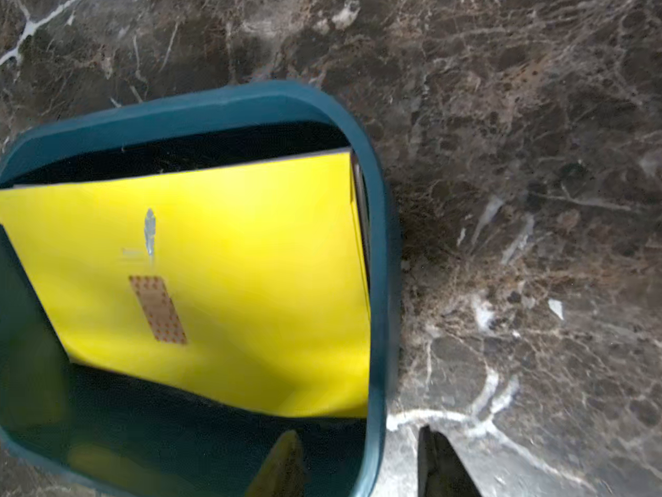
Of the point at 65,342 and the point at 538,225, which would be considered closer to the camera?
the point at 538,225

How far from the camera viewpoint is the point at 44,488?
12.00 inches

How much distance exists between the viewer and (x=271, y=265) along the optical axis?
15.0 cm

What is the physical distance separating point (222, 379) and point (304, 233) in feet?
0.313

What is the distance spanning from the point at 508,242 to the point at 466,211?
0.023 metres

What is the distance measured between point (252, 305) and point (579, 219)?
0.147 m

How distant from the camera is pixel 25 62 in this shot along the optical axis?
0.331 meters

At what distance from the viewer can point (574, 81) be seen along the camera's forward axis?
147 mm

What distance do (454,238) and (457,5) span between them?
0.108m

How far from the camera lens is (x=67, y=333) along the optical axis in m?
0.228

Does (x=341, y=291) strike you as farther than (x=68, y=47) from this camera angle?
No

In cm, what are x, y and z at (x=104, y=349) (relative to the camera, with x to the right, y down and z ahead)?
(-13.2, 5.5, 21.9)

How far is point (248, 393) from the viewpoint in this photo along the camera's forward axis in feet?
0.605

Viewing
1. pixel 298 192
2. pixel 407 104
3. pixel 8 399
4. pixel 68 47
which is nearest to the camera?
pixel 298 192

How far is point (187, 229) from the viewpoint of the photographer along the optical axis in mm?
160

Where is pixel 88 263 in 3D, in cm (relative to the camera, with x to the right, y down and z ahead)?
(-12.5, 0.7, 19.4)

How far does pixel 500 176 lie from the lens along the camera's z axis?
15.9 cm
